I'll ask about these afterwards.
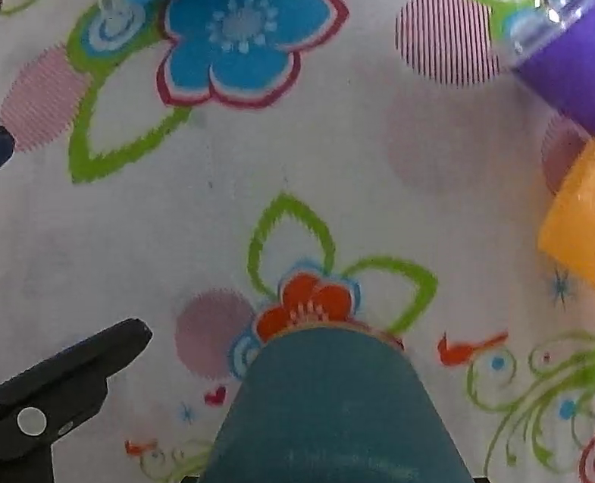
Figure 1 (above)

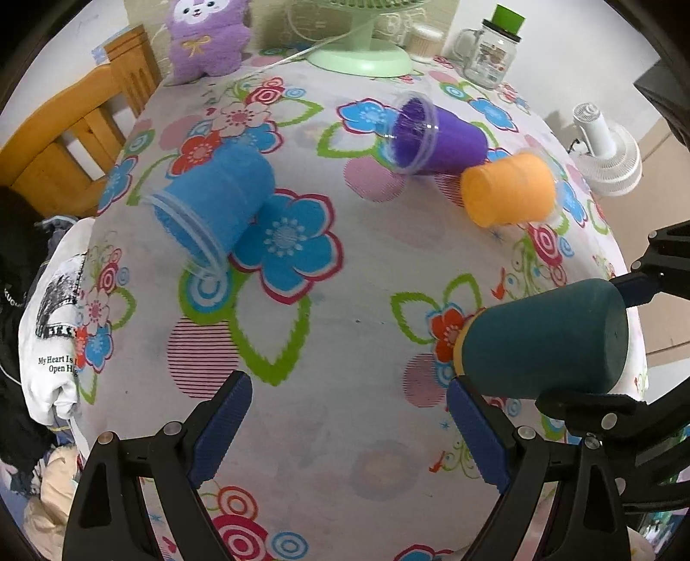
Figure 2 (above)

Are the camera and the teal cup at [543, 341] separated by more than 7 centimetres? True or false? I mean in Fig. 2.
true
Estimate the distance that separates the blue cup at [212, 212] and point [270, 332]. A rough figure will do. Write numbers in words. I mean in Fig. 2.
nine centimetres
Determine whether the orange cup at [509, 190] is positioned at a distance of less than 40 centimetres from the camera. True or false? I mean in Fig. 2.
true
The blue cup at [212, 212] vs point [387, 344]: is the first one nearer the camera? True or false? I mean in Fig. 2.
true
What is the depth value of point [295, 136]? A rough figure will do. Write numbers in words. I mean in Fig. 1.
twenty centimetres
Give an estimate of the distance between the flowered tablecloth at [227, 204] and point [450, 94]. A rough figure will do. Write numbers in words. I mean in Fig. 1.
eleven centimetres
